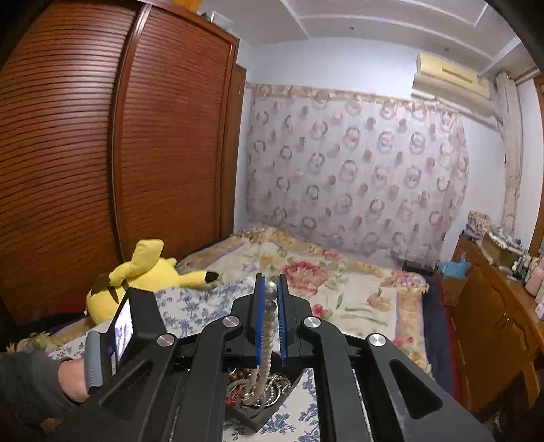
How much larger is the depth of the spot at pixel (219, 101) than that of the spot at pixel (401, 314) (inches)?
Looks like 10.5 inches.
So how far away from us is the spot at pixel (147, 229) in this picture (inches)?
I'd say 35.6 inches.
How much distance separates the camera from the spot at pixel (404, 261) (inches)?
The depth is 70.6 inches.
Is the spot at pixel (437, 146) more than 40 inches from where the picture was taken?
Yes
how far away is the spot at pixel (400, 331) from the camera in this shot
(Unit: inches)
Its depth is about 28.9 inches.
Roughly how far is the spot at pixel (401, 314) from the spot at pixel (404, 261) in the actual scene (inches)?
Looks like 46.8 inches.
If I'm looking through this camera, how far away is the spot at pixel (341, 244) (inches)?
82.0 inches.
